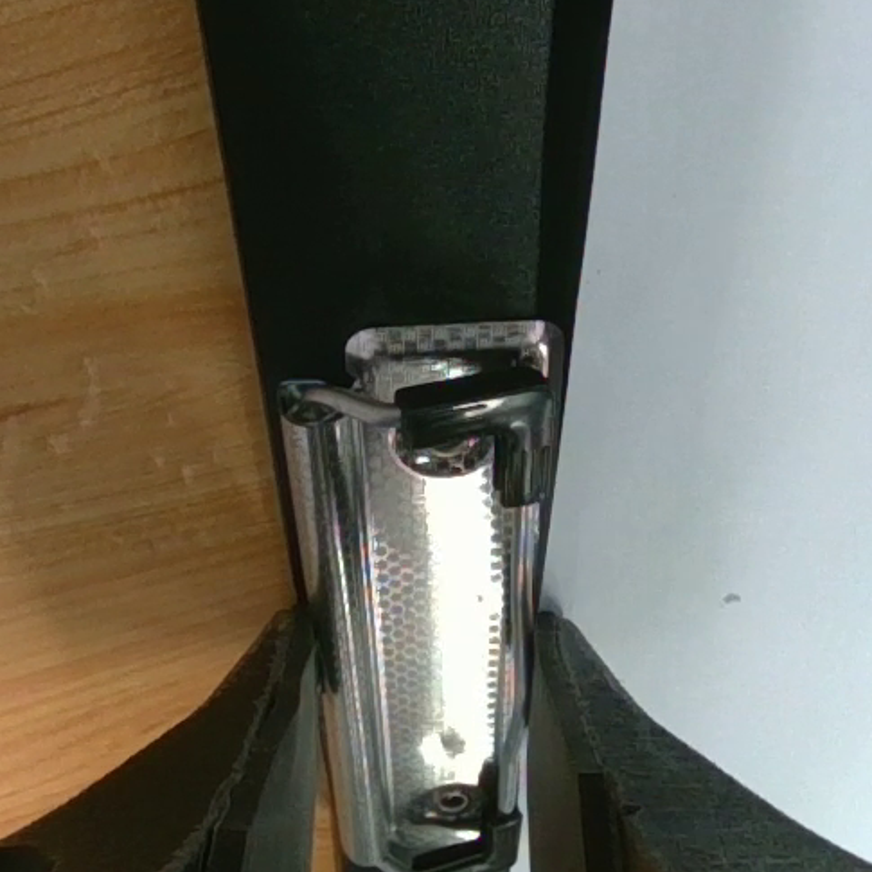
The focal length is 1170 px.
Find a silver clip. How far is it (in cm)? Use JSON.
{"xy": [421, 450], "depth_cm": 12.7}
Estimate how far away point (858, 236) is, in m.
0.131
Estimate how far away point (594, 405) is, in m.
0.137
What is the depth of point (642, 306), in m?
0.129
